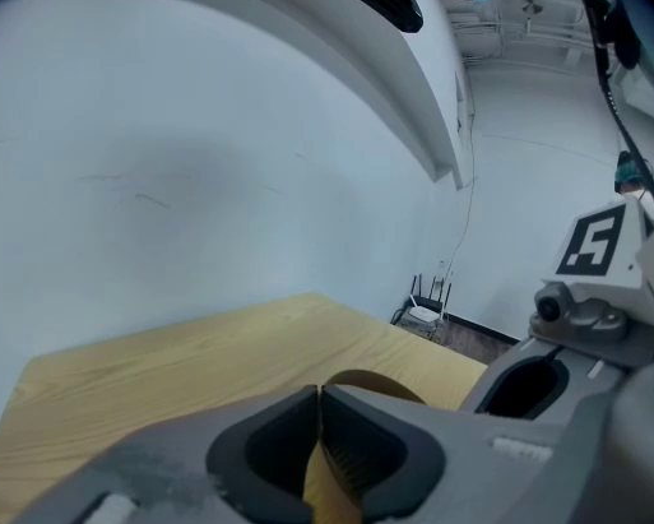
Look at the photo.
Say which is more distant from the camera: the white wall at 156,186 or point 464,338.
point 464,338
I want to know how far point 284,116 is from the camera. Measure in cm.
approximately 33.0 centimetres
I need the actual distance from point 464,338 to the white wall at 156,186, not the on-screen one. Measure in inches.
approximately 89.4 inches
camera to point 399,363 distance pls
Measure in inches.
approximately 9.6 inches
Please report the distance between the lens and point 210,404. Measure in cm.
approximately 14.1 centimetres
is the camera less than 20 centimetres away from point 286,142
no
